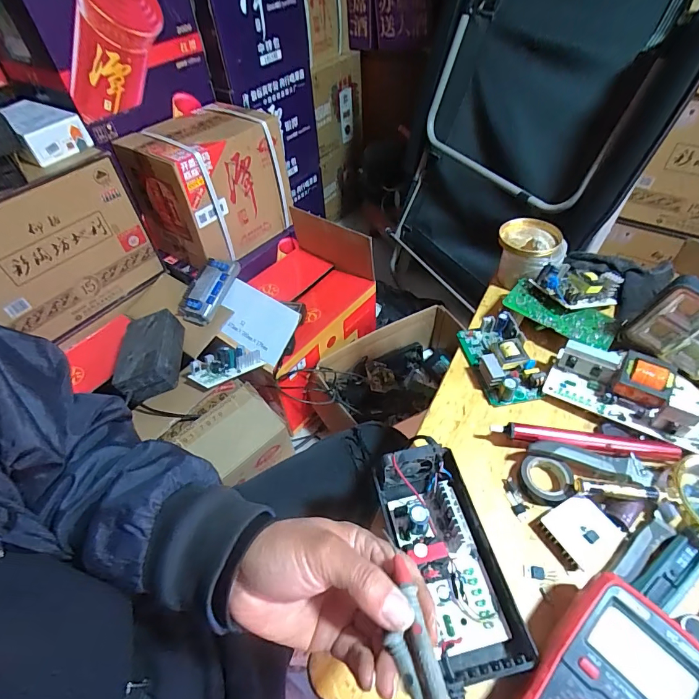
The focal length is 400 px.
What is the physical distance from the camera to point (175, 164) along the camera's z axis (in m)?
0.805

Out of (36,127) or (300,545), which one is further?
(36,127)

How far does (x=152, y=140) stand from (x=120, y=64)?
14.3cm

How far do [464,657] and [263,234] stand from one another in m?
0.988

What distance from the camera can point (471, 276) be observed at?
3.450ft

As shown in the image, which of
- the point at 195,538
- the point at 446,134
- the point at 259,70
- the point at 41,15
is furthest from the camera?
the point at 446,134

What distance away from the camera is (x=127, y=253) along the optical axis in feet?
3.105

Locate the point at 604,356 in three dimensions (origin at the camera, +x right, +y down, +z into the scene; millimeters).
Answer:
(287, 8, 452)

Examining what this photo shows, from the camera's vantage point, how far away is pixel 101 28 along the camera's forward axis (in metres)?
0.773

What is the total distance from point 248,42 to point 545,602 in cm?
120.4

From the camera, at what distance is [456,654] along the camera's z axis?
12.28 inches

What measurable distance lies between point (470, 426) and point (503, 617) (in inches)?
7.30

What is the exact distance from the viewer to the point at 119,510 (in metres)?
0.290

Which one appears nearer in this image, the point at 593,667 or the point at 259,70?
the point at 593,667

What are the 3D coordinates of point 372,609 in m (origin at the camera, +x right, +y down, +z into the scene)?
(0.013, 0.154, 0.237)

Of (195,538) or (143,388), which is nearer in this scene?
(195,538)

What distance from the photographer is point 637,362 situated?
1.446 feet

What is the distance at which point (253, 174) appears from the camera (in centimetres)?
95.5

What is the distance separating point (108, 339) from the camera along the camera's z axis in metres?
0.972

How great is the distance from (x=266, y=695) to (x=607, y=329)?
22.20 inches

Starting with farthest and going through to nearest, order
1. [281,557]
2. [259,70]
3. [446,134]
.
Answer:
[446,134] > [259,70] > [281,557]

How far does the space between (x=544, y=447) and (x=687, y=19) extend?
2.216 ft

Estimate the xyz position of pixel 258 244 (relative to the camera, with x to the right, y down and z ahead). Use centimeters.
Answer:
(-24.4, -28.0, 107.1)
